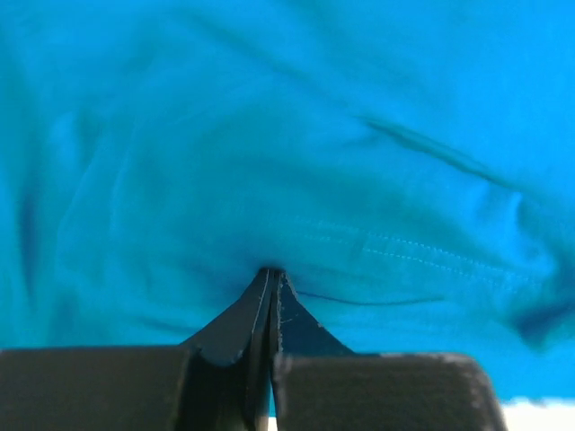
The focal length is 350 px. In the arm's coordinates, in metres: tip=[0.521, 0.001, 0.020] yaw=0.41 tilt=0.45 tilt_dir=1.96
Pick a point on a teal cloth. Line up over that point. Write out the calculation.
Teal cloth: at (374, 148)
Spot straight below the gripper: (273, 276)
Gap right in the image ≈ 0.037 m
Gap up in the image ≈ 0.054 m
Image right, in the arm's axes = (cos(yaw), sin(yaw)) = (cos(0.41), sin(0.41)) = (0.917, 0.399)
Image up, in the arm's axes = (-sin(yaw), cos(yaw)) = (-0.399, 0.917)
Move = gap right × image right + gap up × image up = 0.037 × (0.917, 0.399) + 0.054 × (-0.399, 0.917) = (0.012, 0.064) m
Goal = tip + move = (0.521, 0.001) + (0.012, 0.064) = (0.533, 0.065) m
Distance to move = √(0.012² + 0.064²) = 0.065 m
Lined up before moving (within 0.02 m)? 0.065 ≥ 0.02, so no
